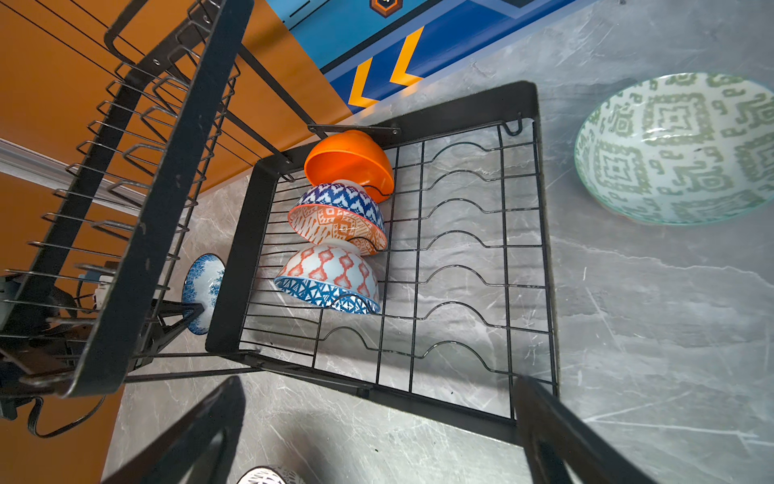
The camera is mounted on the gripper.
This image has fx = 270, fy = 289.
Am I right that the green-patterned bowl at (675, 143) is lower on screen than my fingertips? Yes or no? No.
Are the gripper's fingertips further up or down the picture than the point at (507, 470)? In the picture, the gripper's fingertips appear further up.
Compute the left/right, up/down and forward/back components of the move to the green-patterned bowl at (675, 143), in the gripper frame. In the gripper frame, the offset from the fingertips to the green-patterned bowl at (675, 143) is 10.2 inches to the right, 1.9 inches up and 7.0 inches forward.
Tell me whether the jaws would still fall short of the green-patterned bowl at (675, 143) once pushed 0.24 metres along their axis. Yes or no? No
